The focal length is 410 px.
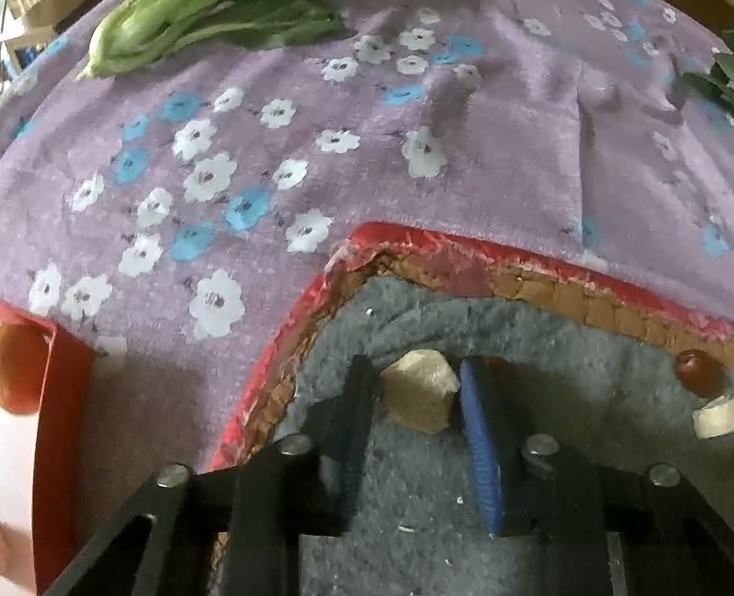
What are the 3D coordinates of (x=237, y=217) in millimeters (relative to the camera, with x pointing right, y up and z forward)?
(-55, 33, 164)

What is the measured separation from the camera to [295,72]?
0.649ft

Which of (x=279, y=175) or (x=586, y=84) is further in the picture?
(x=586, y=84)

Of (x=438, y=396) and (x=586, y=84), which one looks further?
(x=586, y=84)

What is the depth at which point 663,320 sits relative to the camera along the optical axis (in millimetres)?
145

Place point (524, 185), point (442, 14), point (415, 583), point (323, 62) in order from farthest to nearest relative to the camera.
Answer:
point (442, 14) → point (323, 62) → point (524, 185) → point (415, 583)

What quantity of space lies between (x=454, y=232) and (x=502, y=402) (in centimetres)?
8.4

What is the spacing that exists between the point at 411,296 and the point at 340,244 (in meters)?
0.04

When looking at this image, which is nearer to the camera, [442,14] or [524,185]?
[524,185]

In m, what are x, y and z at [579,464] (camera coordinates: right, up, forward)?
(0.041, -0.034, 0.069)

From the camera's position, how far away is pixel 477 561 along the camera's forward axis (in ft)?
0.37

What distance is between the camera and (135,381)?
13.7 centimetres

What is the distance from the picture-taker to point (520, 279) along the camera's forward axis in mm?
147

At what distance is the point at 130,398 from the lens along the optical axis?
13.4 centimetres

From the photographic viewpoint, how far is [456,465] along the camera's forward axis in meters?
0.13

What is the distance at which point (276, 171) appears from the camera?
173 mm

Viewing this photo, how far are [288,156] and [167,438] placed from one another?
5.07 inches

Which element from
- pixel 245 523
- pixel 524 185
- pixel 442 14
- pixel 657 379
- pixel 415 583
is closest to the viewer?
pixel 245 523

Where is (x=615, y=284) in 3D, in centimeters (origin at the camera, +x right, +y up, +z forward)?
(10.4, 0.5, 15.0)

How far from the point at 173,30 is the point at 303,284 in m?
0.19

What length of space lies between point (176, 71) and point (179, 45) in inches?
1.02

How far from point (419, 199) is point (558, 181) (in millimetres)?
73

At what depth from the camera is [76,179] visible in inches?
6.63
